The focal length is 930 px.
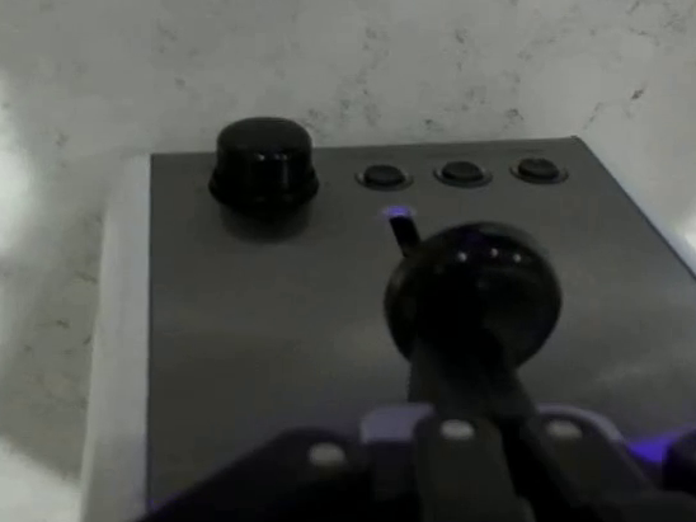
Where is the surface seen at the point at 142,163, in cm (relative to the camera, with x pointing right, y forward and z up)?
(-5.8, 26.1, 2.8)

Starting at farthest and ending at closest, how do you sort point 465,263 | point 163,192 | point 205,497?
point 163,192 → point 465,263 → point 205,497

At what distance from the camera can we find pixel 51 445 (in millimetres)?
350

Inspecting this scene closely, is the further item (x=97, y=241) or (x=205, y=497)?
(x=97, y=241)

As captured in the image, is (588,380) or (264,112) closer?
(588,380)

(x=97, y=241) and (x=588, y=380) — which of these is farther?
(x=97, y=241)

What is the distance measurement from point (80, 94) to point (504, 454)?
0.19 meters

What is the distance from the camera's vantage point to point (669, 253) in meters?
0.23

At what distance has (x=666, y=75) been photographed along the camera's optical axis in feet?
1.03

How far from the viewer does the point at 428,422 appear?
0.13 metres

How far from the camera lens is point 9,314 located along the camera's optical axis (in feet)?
1.03

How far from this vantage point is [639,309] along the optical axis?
0.21 metres

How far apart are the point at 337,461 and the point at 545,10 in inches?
8.35

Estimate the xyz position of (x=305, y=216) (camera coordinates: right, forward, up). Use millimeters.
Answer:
(-11, 241, 11)

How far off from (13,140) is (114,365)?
0.391 feet

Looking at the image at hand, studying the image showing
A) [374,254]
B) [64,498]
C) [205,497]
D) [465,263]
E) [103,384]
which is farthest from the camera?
[64,498]

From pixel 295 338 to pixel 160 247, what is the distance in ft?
0.16

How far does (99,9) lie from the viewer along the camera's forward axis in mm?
265

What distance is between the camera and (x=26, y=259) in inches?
11.97

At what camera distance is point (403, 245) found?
23.6cm

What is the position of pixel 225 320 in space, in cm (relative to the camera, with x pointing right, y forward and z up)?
(-2.7, 20.5, -1.3)

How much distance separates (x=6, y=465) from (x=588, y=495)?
0.29 metres

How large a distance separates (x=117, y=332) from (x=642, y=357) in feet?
0.37
